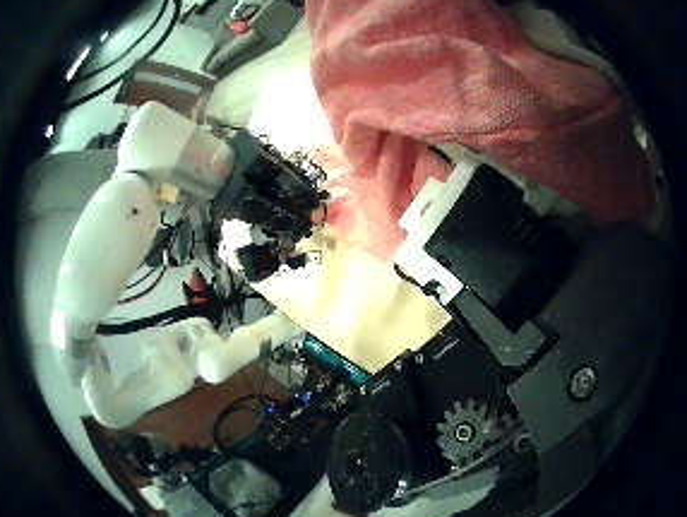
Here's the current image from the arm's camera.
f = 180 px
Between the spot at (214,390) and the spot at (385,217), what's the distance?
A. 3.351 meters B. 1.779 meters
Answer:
B
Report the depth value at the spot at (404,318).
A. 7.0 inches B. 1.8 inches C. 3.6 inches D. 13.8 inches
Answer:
D
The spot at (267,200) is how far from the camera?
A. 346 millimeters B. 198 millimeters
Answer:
B
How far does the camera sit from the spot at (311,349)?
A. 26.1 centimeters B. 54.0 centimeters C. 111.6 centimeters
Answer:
B
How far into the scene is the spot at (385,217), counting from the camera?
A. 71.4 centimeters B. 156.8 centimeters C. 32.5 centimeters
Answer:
C
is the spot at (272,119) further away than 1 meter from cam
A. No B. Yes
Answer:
A
